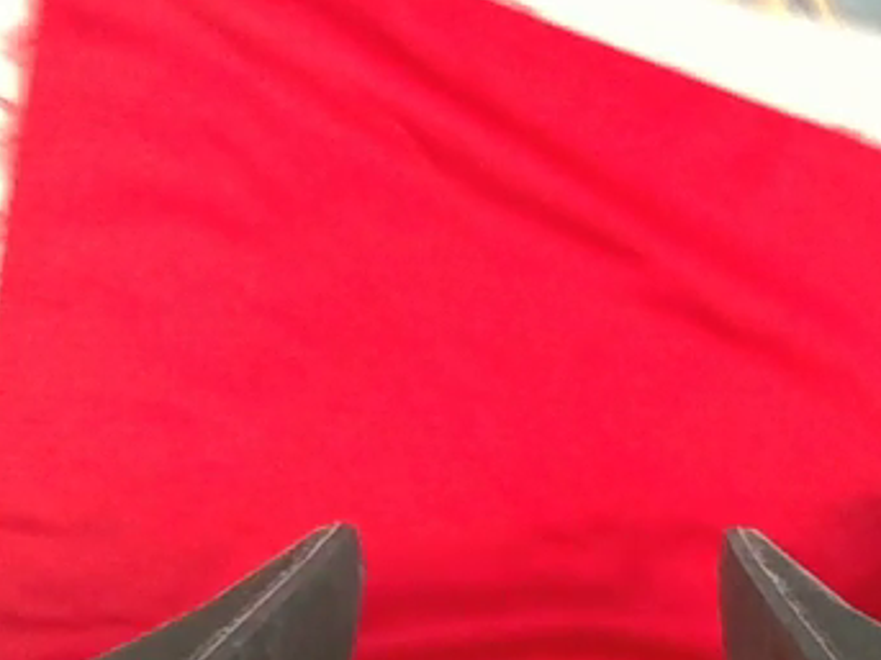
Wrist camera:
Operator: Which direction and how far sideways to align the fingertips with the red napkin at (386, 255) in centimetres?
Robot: 6.0 cm left
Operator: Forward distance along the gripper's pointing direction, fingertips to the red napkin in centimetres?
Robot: 18.5 cm
